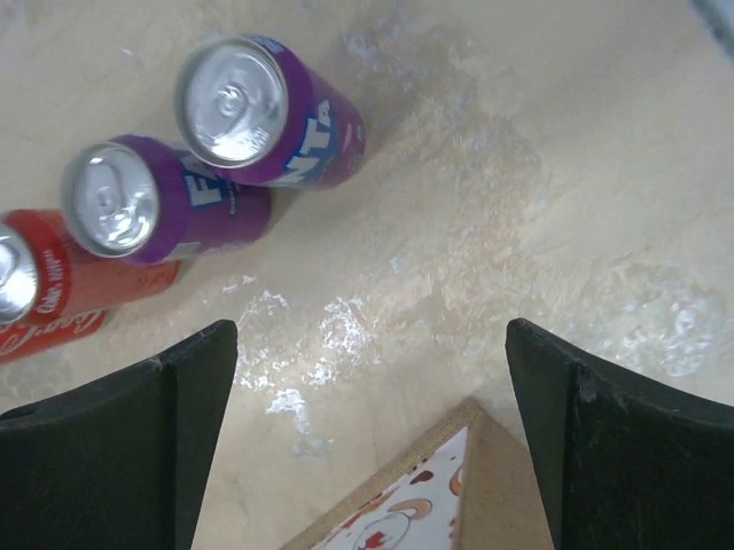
Question: Length of the straight line joining point <129, 214> and point <365, 430>? Measure in centimeters.
Answer: 21.0

Question: Estimate the distance that separates point <388, 378> and point <432, 23>. Measure in centimeters.
Answer: 23.1

Question: Locate any purple cans with one point.
Answer: <270, 111>

